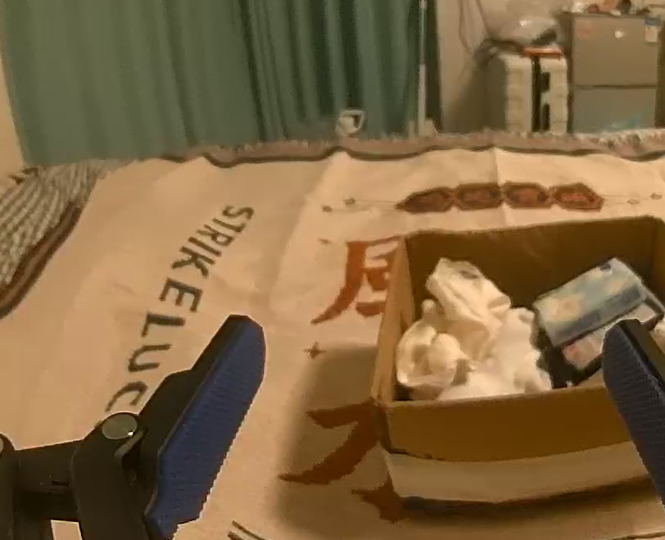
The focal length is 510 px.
Q: distance camera the point at 178,360
No need to be exact.
A: 416 mm
Q: What's the depth of the point at 219,127 in this frame? No need to be exact.
A: 1981 mm
Q: Say the depth of the point at 6,297. No need to be exact.
A: 588 mm
